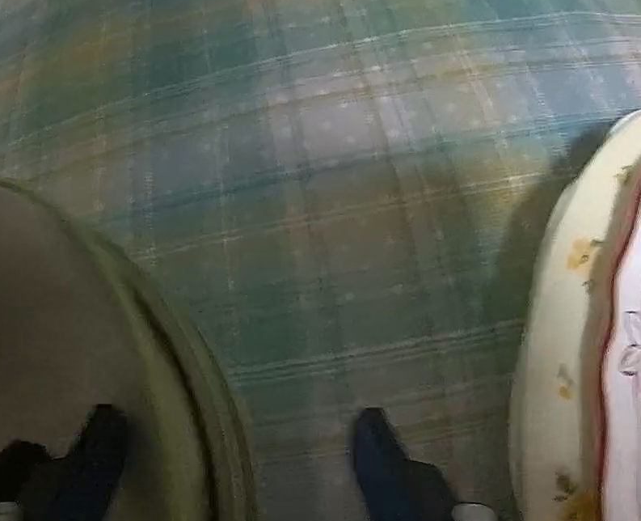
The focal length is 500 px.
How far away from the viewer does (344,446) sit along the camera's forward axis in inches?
5.88

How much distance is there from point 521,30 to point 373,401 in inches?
6.66

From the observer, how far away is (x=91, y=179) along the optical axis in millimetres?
195

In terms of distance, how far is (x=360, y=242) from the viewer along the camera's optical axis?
171 millimetres

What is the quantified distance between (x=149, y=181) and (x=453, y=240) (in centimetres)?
11.8

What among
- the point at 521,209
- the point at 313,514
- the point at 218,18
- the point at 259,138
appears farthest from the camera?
the point at 218,18

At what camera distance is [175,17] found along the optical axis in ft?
0.726

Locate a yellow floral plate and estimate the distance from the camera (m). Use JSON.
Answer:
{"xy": [565, 304], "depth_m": 0.115}

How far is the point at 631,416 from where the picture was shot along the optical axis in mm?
96

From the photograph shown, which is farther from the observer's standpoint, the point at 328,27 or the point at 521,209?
the point at 328,27

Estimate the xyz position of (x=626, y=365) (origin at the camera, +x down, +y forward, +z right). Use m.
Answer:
(0.023, 0.099, 0.073)

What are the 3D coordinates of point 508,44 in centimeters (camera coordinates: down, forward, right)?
(-9.3, 19.1, 8.4)

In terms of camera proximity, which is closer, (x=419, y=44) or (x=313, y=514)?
(x=313, y=514)

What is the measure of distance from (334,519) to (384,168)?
4.76 inches

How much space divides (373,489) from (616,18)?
0.235 meters

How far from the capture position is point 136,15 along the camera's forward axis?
0.227 meters

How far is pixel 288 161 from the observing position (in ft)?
0.605

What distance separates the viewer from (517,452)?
107 mm
